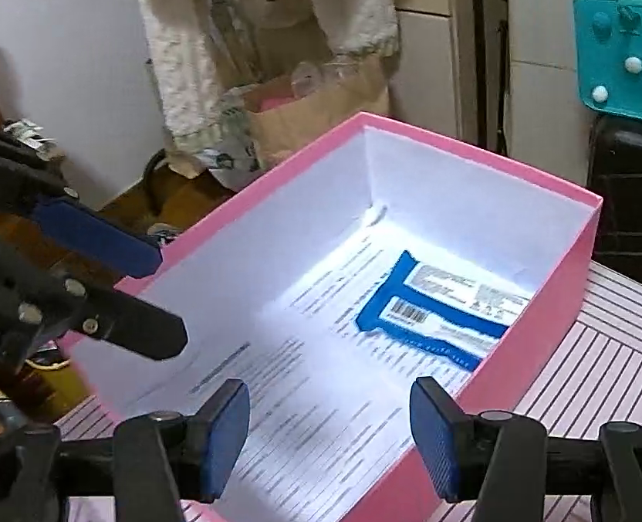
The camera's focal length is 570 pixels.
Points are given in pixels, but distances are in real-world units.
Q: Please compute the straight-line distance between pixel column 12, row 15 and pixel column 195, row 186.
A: Roughly 810 millimetres.
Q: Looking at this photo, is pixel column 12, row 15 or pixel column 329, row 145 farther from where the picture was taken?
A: It would be pixel column 12, row 15.
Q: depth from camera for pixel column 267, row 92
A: About 1282 millimetres.
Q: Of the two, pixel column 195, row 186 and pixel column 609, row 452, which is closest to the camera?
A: The closer one is pixel column 609, row 452.
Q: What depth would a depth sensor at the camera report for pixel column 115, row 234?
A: 223 millimetres.
